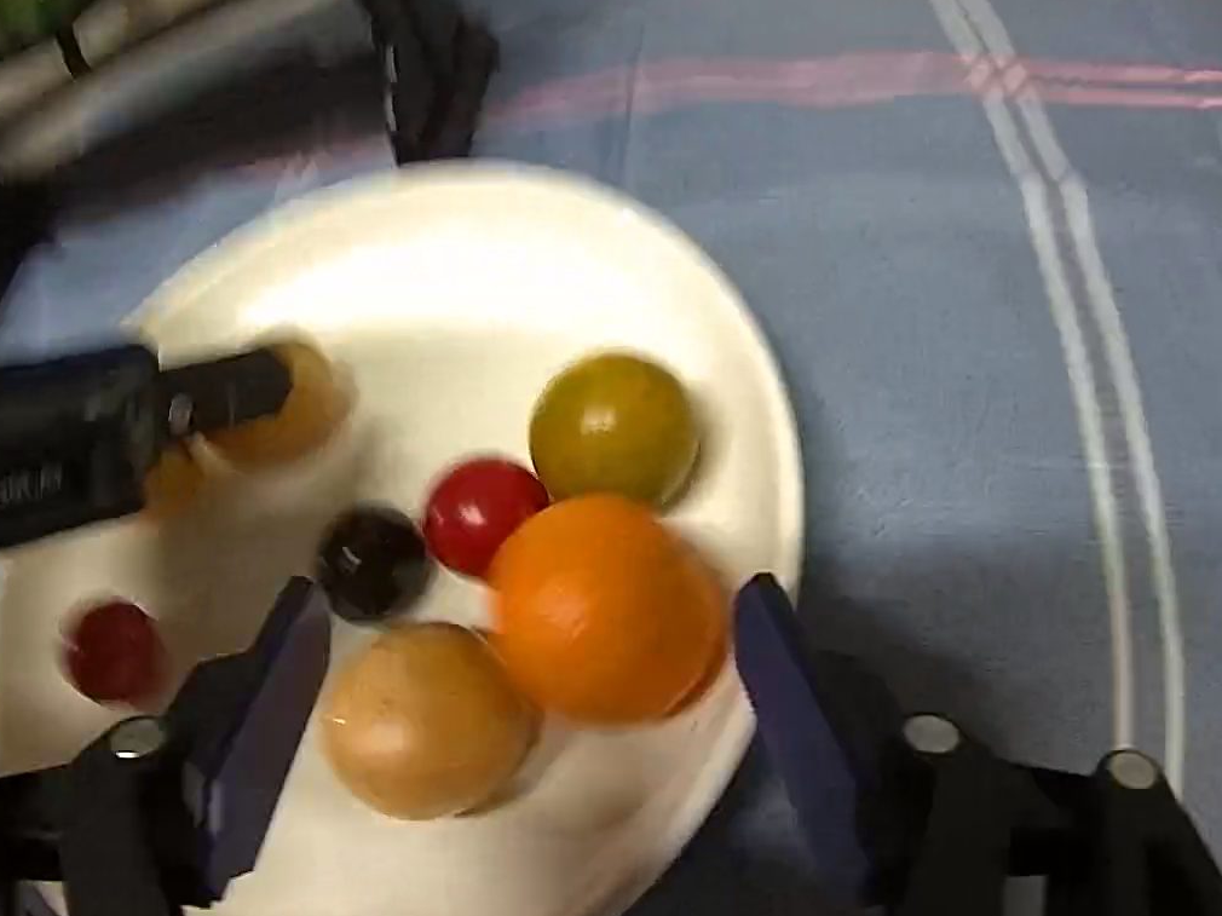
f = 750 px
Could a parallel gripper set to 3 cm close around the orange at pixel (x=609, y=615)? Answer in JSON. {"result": false}
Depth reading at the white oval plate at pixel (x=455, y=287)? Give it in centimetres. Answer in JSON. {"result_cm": 23.4}
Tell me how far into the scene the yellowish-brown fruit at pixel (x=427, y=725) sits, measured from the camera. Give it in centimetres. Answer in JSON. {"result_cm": 13.7}
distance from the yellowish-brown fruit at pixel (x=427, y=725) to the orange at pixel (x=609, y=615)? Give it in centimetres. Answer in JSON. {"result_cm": 4.4}
